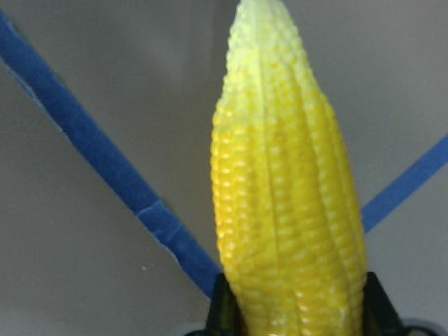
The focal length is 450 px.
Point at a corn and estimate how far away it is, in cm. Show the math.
Pixel: (286, 194)
Endpoints: (212, 189), (352, 176)
Size in pixels = √((352 - 212)² + (189 - 176)²) = 141 px
Actual size ≈ 4.2 cm
Depth = focal length · actual size / size in pixels = 450 · 4.2 / 141 = 13.4 cm
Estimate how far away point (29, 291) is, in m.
0.146
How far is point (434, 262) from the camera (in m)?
0.190
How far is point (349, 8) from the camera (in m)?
0.166
